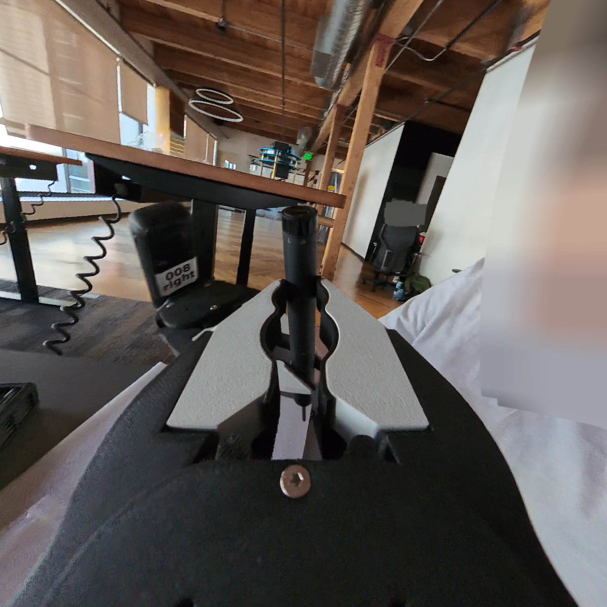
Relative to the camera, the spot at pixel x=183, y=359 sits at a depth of 8 cm.
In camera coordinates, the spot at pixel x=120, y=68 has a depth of 466 cm.
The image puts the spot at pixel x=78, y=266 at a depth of 253 cm.
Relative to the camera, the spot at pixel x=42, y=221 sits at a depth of 374 cm.
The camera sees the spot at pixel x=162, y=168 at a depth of 60 cm.
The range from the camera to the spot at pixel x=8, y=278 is 203 cm.
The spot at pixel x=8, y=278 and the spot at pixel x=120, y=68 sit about 496 cm from each other.
